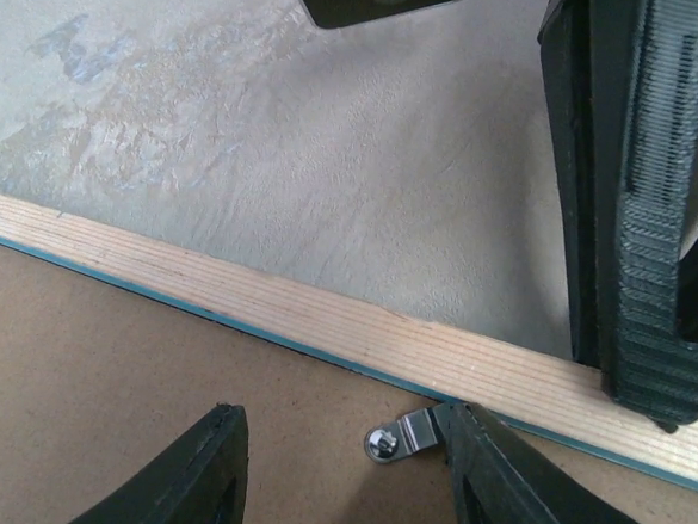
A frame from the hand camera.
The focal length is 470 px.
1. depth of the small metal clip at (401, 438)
104 millimeters
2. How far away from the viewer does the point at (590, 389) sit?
94 millimeters
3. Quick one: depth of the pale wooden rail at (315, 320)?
114 millimeters
